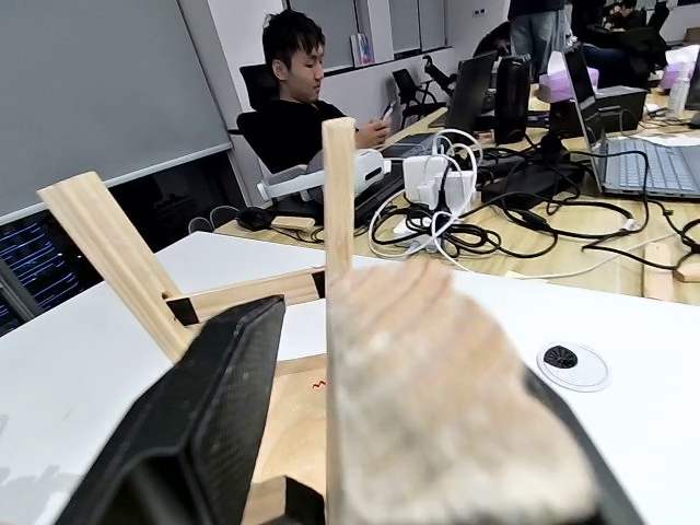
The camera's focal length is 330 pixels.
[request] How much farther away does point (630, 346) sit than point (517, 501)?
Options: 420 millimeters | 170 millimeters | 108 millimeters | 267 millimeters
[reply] 267 millimeters
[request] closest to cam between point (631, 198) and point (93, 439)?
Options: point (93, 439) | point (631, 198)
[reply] point (93, 439)
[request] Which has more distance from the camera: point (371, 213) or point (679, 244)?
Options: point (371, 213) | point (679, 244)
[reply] point (371, 213)
